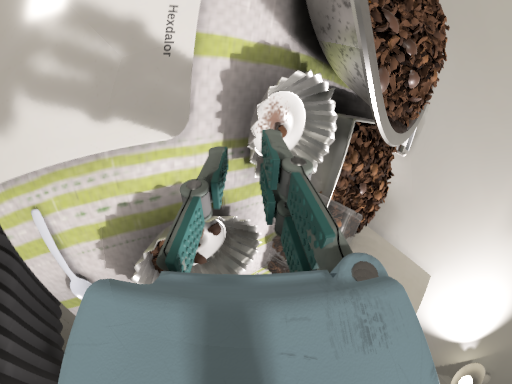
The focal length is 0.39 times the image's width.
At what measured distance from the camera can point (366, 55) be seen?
0.323ft

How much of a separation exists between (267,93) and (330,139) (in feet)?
0.410

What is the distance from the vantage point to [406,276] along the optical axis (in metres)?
0.400

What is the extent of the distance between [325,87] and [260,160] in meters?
0.112

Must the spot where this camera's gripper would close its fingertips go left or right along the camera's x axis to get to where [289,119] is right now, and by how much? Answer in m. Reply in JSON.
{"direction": "right", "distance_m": 0.048}

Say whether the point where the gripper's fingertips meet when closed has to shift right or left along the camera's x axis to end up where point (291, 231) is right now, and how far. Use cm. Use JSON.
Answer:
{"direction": "right", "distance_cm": 2.4}

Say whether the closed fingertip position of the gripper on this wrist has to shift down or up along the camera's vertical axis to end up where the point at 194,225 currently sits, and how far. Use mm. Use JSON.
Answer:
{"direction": "down", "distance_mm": 29}

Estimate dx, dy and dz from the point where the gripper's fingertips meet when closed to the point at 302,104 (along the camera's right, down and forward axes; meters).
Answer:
(0.065, -0.093, 0.094)

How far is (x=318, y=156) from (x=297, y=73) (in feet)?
0.389

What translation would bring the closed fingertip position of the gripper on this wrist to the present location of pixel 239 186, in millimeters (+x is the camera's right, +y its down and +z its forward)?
(-12, 8, 106)

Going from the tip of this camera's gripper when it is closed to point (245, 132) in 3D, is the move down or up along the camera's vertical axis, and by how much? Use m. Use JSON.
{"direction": "up", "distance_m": 0.047}

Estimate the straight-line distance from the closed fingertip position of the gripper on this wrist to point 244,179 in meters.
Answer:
0.105

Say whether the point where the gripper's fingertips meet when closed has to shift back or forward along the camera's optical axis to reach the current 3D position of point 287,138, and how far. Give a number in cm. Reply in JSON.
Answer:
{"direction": "forward", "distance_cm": 11.0}

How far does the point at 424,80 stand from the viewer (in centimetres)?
17.8

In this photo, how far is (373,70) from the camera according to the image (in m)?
0.110

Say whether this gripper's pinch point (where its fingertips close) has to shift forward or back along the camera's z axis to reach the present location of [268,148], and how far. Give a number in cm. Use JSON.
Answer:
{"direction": "back", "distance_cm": 2.3}

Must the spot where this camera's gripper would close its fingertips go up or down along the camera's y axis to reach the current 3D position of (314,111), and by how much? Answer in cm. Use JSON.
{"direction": "up", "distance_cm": 8.6}

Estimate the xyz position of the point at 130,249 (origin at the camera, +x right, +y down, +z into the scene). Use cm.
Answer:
(-14.0, 6.4, 18.5)

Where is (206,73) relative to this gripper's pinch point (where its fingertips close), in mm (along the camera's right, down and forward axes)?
(-34, -86, 16)

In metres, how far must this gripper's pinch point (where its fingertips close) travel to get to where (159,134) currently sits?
0.072
